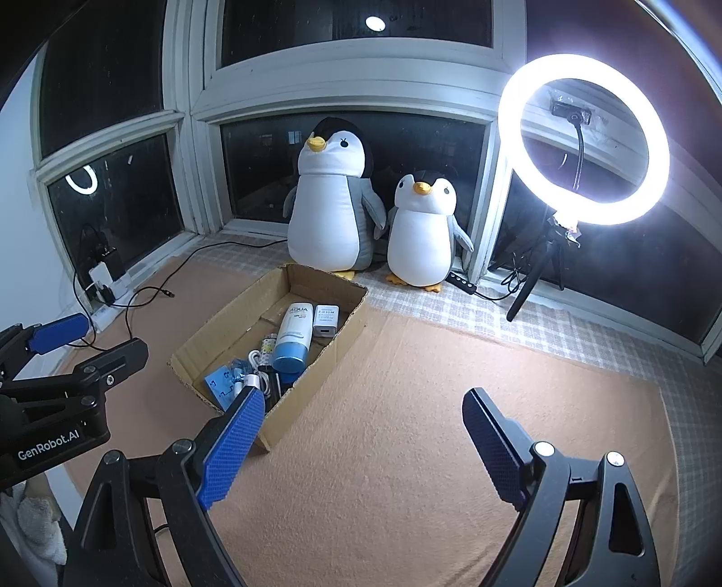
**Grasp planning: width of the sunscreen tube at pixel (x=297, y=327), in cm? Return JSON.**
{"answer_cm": 4}

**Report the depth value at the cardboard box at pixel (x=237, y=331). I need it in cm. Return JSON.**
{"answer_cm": 40}

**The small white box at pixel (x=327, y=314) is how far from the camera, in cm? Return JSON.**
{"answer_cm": 41}

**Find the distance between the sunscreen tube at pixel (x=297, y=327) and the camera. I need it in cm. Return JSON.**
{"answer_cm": 37}

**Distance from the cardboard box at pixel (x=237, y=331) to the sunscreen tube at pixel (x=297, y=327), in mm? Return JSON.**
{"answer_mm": 109}

